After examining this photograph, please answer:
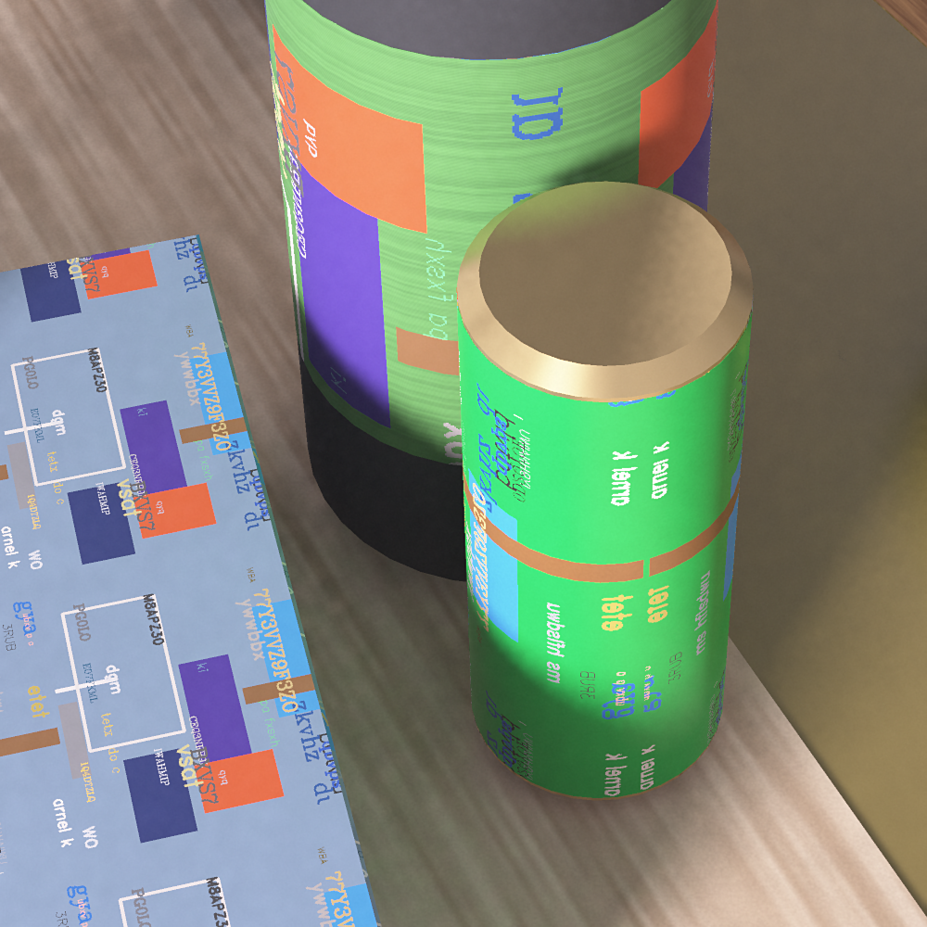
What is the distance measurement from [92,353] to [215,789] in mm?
110

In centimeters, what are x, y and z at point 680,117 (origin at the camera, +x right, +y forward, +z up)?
(4.2, 58.7, 6.6)

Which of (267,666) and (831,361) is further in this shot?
(831,361)

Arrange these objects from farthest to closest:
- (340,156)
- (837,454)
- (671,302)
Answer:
(837,454) → (340,156) → (671,302)

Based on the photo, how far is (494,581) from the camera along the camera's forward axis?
1.929 ft

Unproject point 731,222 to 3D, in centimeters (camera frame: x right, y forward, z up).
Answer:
(6.5, 73.9, 5.8)

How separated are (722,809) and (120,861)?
145mm

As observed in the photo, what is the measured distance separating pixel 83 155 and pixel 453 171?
208mm

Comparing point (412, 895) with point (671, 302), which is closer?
point (671, 302)

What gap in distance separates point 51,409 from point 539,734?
11.7 centimetres

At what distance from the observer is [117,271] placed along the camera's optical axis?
0.632 metres

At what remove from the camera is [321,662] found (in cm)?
65.7

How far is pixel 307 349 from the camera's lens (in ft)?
2.134

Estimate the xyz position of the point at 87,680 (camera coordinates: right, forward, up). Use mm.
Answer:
(-69, 566, -40)

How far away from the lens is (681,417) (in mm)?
540

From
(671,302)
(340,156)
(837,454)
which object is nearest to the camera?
(671,302)

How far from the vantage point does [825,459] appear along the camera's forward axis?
691mm

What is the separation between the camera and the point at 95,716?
56.1cm

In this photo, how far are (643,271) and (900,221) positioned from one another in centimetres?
20.8

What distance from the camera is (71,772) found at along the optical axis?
1.815ft

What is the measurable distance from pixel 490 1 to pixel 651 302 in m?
0.060

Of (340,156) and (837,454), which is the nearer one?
(340,156)

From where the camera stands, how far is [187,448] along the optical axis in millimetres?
602
